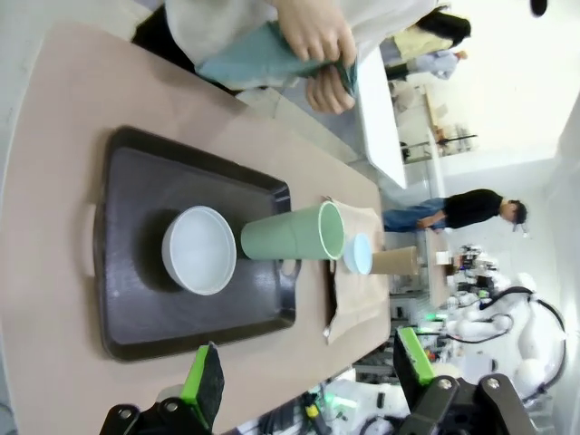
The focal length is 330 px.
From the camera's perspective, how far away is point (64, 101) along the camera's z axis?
0.33 metres

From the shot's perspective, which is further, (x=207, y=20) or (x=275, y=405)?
(x=275, y=405)

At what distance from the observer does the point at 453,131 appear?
4.61 m

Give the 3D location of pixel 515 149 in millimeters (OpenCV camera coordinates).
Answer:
(3602, -1162, 4159)

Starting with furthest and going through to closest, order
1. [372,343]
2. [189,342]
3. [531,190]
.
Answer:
1. [531,190]
2. [372,343]
3. [189,342]

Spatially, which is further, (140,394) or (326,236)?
(326,236)

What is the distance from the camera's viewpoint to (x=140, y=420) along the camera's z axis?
7.4cm

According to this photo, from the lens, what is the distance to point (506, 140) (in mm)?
4187

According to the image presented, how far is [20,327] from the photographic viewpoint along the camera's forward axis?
25.6 cm

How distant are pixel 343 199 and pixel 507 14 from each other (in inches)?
195.63

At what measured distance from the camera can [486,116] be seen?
4.23 meters

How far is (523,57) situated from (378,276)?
15.766 feet

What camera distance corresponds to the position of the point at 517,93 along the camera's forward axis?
12.483 ft

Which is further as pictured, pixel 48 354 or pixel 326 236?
pixel 326 236

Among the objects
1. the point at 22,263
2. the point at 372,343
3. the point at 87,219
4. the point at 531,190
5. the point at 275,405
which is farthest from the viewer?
the point at 531,190

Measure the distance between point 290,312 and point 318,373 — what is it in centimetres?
25.8

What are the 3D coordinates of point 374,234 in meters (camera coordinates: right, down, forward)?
(0.331, 0.036, 1.173)

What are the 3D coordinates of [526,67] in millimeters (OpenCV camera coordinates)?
(3637, -2352, 3553)

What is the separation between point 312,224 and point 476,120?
16.740 feet

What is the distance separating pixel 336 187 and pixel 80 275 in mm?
881

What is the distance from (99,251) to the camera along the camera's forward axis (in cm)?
36.4

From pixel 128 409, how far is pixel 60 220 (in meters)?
0.33

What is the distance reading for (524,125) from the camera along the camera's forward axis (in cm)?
394.3
